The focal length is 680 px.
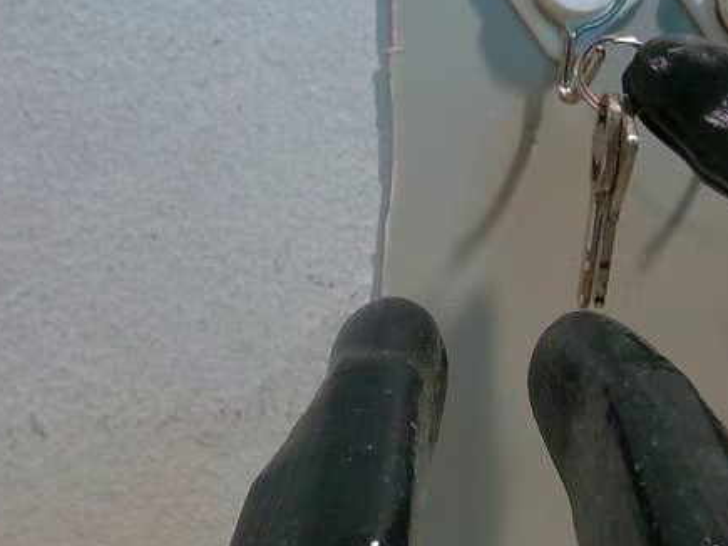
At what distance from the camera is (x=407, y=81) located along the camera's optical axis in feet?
0.613

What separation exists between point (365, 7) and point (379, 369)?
13.3 centimetres

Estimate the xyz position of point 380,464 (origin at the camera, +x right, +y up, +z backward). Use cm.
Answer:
(0.2, -1.8, -6.2)

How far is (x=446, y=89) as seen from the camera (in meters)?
0.188

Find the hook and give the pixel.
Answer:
[571,69]

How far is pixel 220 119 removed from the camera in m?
0.185

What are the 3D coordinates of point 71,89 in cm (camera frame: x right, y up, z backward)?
(-7.3, 4.6, -17.9)

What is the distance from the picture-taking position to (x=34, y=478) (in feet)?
0.662

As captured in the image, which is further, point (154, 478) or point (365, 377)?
point (154, 478)

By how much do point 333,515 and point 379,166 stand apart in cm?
14.4

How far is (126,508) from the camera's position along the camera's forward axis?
208 mm

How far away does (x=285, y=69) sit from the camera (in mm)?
184

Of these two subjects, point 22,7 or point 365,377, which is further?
point 22,7

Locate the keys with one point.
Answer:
(606,198)

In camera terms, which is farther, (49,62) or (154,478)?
(154,478)

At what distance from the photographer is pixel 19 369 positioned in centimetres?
19.4

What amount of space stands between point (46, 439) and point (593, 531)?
0.560 feet

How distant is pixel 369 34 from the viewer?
18.4cm

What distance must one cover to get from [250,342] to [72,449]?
0.058 m
